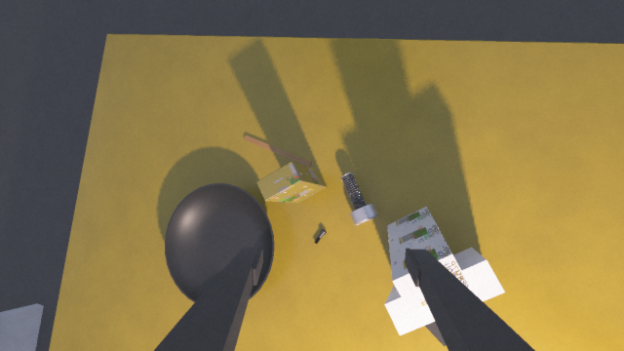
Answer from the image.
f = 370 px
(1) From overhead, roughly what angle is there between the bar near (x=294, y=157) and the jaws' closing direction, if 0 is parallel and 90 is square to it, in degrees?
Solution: Roughly 23°.
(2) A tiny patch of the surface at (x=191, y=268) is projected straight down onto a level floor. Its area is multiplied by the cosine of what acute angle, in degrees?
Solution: Roughly 40°.
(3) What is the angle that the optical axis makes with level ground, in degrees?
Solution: Roughly 72°.
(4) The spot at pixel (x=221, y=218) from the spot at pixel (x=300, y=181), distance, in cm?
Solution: Roughly 22 cm.
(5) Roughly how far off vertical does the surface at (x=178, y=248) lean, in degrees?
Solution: Roughly 41°.
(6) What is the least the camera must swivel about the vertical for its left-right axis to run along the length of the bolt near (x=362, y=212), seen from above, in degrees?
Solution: Roughly 66°.
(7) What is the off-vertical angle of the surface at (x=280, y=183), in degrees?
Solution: Roughly 89°.
